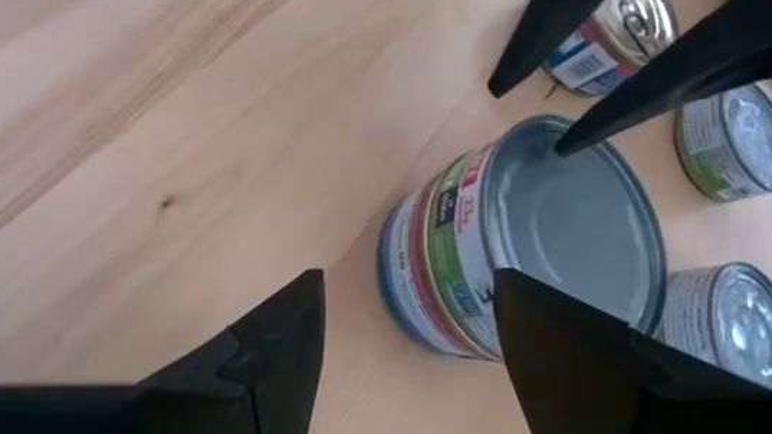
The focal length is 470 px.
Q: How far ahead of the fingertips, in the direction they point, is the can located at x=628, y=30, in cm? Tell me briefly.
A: About 18.9 cm along the axis.
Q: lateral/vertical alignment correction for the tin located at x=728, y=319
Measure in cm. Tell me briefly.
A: 19.2 cm right and 8.5 cm down.
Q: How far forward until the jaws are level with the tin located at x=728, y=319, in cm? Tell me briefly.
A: Estimated 12.3 cm.
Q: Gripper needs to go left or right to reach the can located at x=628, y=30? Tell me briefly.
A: Should be right.
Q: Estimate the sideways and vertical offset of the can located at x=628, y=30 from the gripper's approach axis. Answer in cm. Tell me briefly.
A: Go 14.3 cm right and 6.3 cm up.
